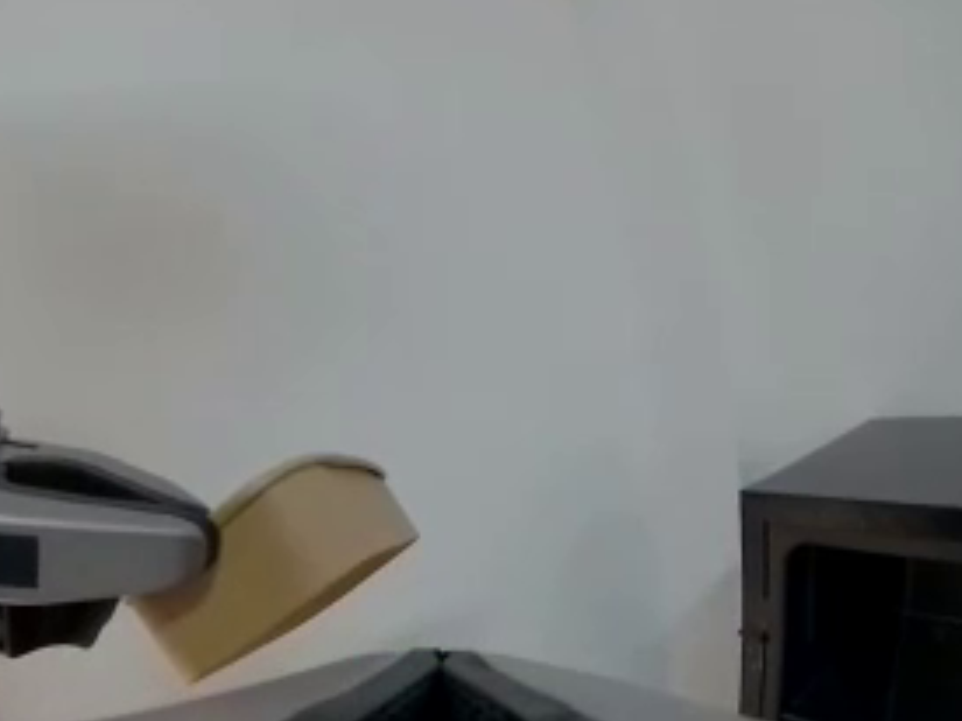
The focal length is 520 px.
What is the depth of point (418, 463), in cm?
60.9
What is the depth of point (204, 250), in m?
0.501
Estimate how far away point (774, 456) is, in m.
0.650
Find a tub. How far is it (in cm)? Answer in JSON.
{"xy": [285, 558], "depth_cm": 18.8}
